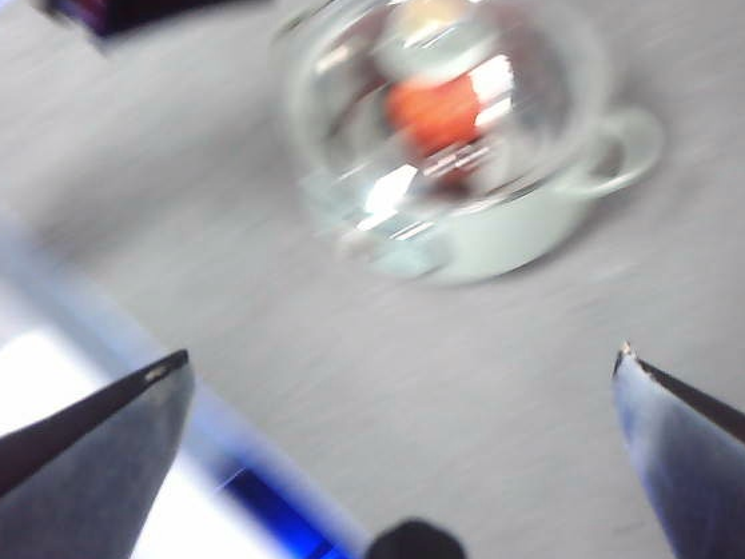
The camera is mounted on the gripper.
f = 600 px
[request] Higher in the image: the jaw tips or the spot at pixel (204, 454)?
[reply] the jaw tips
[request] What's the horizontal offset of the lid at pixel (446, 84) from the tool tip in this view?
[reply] right by 3.1 cm
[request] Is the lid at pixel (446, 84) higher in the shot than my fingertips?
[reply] yes
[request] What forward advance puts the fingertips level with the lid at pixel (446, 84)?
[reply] 33.9 cm
